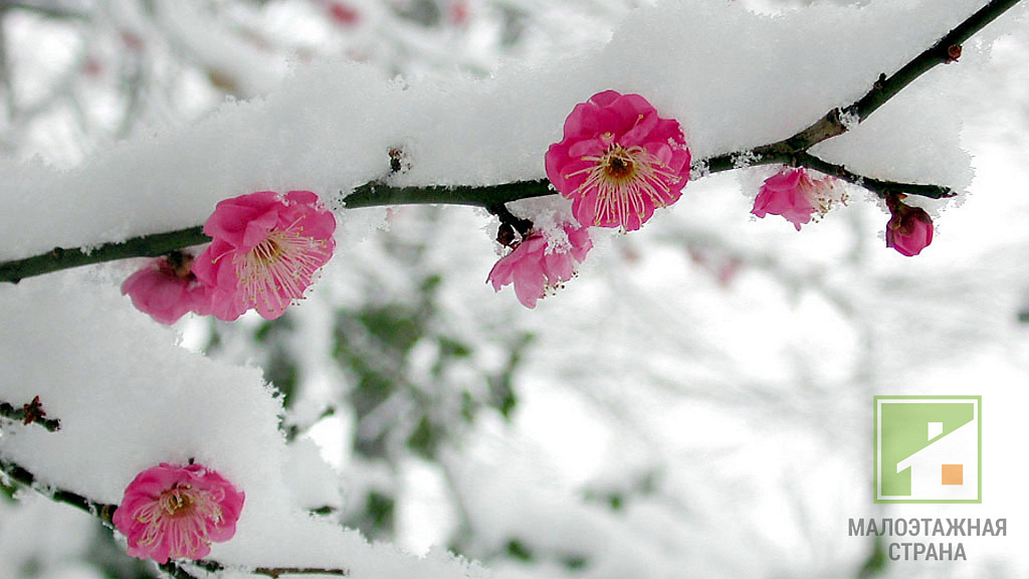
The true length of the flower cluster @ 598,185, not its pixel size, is 41 mm.
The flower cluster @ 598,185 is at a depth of 185 mm.
